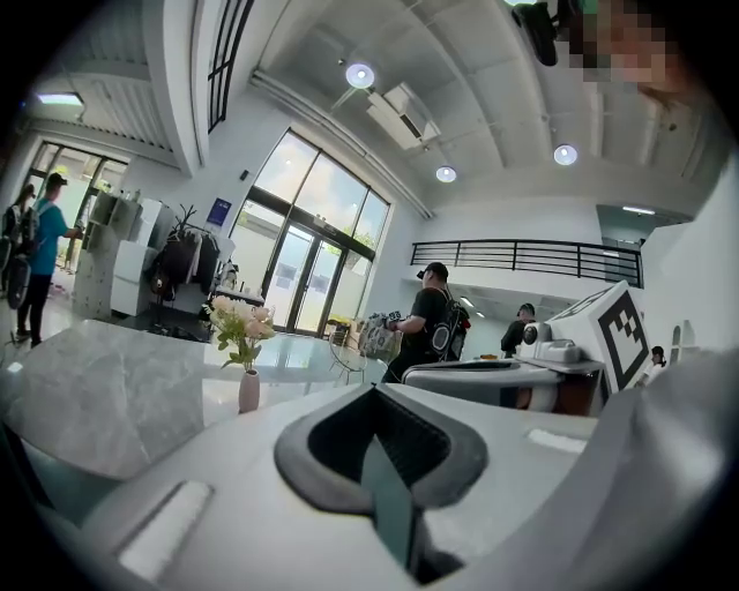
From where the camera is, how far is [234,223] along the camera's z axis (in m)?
2.65

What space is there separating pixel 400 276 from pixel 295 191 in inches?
141.41

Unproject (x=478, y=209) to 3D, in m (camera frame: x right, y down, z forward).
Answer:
(3.009, -2.441, 4.167)

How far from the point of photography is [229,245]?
237.2cm

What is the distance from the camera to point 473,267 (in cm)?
398.0

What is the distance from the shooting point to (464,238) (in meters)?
4.31

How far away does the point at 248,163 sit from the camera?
93.31 inches

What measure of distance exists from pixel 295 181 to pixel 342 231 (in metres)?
1.58

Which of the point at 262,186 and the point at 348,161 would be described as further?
the point at 348,161

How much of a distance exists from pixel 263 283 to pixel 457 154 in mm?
5931

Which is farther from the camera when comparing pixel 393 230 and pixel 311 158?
pixel 393 230

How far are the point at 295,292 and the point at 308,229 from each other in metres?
1.44

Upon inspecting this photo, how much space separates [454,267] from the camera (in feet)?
14.22

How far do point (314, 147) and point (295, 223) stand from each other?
2018mm

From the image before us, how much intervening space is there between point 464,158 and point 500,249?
2838 mm

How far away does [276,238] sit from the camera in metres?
3.24

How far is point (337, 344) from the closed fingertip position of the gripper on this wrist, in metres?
4.20

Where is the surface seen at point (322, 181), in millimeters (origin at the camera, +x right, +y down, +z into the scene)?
(-1152, -2710, 3622)

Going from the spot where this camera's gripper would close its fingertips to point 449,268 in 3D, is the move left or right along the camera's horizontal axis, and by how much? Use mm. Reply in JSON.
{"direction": "right", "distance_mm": 2083}

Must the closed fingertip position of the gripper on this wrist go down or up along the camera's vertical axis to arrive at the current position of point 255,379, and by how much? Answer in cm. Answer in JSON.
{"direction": "down", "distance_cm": 16.8}

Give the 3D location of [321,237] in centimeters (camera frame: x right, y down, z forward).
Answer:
(-114.9, -136.0, 382.6)

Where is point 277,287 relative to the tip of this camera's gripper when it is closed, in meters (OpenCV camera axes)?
(-1.964, -0.223, 3.277)

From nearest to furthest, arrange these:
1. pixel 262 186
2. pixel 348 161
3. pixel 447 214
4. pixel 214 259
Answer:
pixel 214 259
pixel 262 186
pixel 348 161
pixel 447 214

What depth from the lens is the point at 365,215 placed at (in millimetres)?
4505

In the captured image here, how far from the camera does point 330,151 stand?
11.358ft

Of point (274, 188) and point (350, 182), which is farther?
point (350, 182)

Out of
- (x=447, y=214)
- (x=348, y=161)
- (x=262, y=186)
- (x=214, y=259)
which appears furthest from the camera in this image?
(x=447, y=214)
